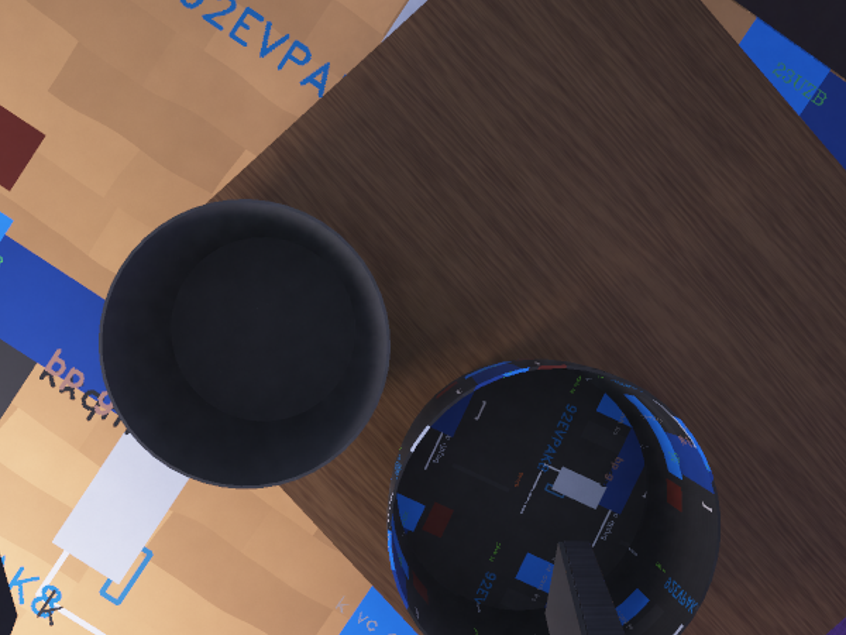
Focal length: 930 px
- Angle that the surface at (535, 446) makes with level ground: 0 degrees
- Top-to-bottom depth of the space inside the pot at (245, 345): 10.4 cm
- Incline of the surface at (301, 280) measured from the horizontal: 0 degrees
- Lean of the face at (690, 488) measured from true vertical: 4 degrees
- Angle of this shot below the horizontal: 84 degrees
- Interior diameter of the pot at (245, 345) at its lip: 14.9 cm
